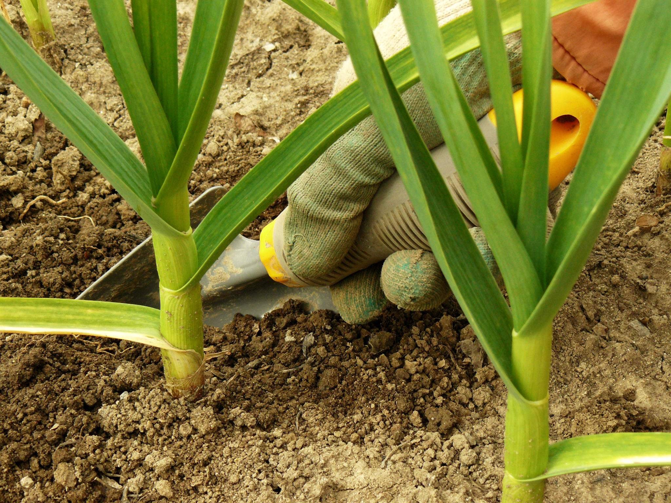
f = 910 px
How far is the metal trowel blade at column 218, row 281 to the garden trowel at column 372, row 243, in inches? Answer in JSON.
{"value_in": 3.4}
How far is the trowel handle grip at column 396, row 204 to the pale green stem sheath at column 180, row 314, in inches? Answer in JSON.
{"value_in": 3.8}
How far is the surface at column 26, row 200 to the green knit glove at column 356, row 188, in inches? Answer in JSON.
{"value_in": 7.2}
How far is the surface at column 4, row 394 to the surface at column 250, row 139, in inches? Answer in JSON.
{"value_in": 7.8}
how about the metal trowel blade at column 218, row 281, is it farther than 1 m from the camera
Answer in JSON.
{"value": false}
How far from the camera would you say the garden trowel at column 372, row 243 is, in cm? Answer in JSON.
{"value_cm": 38.2}
